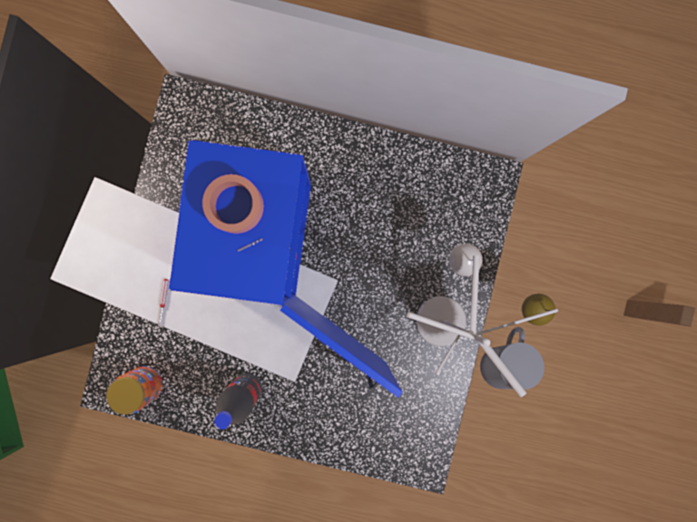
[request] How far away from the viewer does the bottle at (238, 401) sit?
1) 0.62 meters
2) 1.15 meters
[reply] 2) 1.15 meters
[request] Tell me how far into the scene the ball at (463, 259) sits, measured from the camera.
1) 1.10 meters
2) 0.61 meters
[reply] 1) 1.10 meters
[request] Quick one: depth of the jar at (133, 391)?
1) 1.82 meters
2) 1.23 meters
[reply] 2) 1.23 meters
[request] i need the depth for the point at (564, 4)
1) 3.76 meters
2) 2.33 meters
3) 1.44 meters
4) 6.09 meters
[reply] 2) 2.33 meters
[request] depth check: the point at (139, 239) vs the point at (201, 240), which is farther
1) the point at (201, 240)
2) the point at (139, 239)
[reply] 2) the point at (139, 239)
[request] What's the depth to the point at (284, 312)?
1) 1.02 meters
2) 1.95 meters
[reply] 1) 1.02 meters
